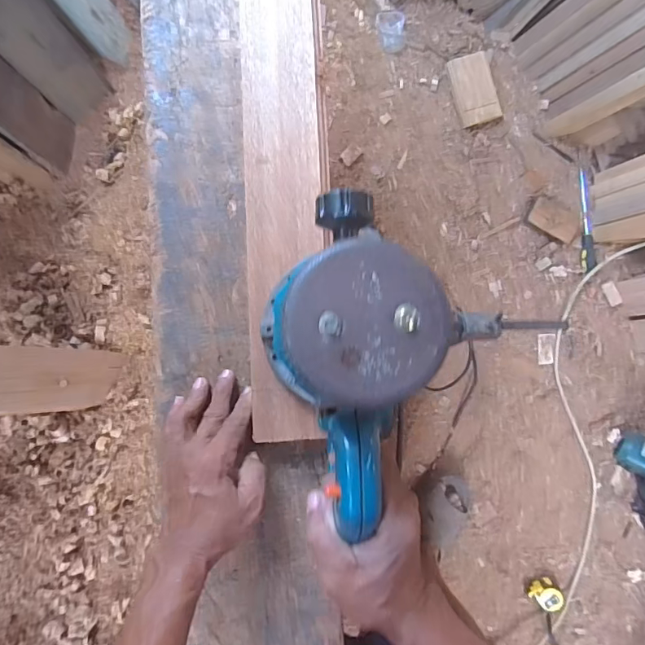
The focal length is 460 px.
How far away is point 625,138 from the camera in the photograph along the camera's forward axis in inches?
44.68

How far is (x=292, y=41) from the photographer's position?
480mm

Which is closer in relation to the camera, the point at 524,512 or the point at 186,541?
the point at 186,541

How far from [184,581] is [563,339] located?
106.5 cm

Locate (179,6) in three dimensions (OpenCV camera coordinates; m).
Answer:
(-0.168, -0.373, 0.509)

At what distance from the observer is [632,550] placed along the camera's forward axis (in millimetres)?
1182

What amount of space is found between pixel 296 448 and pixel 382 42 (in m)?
1.043

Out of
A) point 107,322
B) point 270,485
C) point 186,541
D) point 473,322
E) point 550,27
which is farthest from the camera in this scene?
point 550,27

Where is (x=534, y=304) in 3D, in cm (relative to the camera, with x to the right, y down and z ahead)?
(53.1, -5.1, 116.8)

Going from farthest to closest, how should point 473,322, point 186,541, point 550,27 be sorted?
point 550,27, point 473,322, point 186,541

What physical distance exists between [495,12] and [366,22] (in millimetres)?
319

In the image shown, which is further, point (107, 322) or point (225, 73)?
point (107, 322)

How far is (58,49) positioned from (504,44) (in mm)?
1026

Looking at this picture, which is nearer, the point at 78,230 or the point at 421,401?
the point at 78,230

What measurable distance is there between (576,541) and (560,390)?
0.357 meters

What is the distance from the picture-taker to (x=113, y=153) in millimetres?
960

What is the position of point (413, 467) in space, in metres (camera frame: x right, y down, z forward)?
(0.217, 0.343, 1.150)

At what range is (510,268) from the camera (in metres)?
1.171

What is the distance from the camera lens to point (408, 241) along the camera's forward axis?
1.140 metres

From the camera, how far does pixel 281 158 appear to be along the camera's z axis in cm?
47.4

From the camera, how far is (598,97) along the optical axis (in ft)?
3.441

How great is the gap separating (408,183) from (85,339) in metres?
0.807

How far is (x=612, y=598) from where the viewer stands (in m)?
1.177
